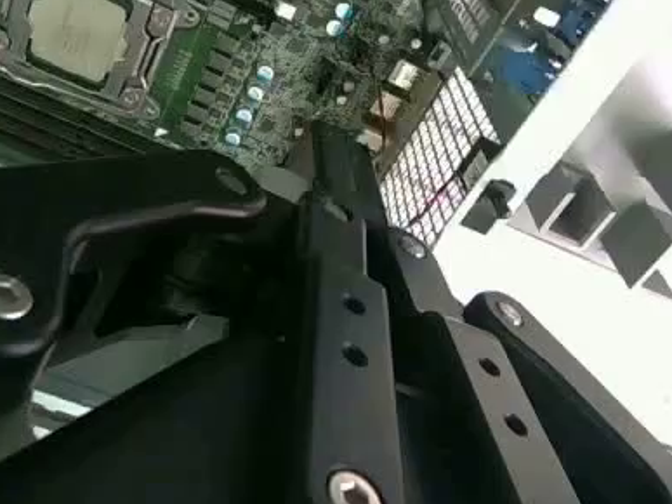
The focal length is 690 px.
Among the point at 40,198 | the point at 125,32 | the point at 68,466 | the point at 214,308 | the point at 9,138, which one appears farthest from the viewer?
the point at 9,138

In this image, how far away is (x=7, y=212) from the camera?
0.080 m

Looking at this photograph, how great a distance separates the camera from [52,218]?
8.3 cm

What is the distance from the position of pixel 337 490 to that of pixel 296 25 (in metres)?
0.298

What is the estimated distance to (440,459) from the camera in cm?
8.7

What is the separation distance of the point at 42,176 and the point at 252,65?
0.879ft

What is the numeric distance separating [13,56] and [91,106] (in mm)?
46

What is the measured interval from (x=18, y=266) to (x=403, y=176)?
0.255m

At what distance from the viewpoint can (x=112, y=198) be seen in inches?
3.63

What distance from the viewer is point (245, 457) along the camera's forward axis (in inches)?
2.91

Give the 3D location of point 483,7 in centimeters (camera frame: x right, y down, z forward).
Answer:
(5.3, -8.8, 24.5)

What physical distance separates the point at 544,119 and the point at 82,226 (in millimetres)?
152

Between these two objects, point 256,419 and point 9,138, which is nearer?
point 256,419

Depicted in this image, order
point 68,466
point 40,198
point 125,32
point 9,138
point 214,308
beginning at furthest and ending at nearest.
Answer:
point 9,138 > point 125,32 > point 214,308 > point 40,198 > point 68,466

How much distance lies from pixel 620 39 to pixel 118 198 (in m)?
0.150

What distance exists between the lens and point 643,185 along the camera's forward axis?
1.329ft

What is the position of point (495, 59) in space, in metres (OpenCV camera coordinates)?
(0.054, -0.065, 0.231)

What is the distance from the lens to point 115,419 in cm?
7.0

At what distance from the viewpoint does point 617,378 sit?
509mm

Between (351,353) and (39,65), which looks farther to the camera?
(39,65)

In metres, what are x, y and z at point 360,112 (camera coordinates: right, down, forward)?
(0.012, -0.072, 0.352)

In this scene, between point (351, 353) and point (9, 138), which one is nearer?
point (351, 353)

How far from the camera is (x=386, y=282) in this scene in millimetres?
120
